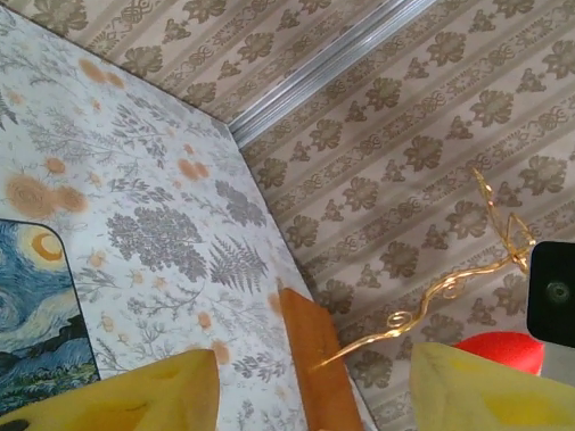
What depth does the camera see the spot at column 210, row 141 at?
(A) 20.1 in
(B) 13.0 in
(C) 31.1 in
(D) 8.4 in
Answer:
C
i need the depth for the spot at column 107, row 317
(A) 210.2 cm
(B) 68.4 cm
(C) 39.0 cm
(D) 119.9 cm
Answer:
C
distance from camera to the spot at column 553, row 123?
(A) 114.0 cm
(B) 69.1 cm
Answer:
B
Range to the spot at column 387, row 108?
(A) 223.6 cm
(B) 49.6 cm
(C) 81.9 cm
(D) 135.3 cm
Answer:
C
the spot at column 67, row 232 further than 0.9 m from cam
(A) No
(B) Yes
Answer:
A
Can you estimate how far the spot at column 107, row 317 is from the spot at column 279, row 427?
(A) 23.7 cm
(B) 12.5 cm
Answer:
A
